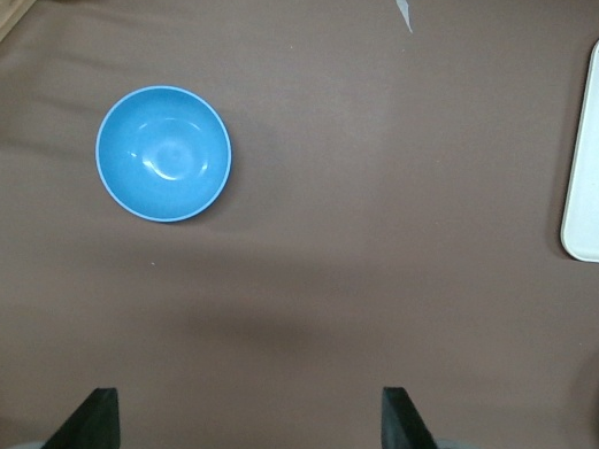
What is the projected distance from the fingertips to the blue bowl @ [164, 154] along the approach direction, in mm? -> Estimated 327 mm.
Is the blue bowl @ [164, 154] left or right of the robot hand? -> Should be left.
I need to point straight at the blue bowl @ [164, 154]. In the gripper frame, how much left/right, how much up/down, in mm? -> Move 114 mm left and 115 mm up.
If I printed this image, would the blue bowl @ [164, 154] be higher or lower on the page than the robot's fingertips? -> The blue bowl @ [164, 154] is higher in the image.
